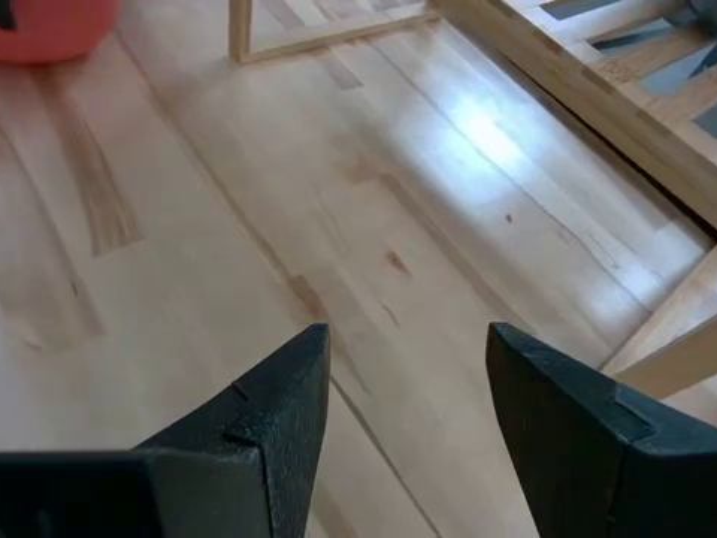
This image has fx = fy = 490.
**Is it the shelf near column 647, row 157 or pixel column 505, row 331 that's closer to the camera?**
pixel column 505, row 331

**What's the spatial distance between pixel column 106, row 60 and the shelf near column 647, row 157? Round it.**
15 inches

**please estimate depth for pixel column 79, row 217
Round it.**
12 inches

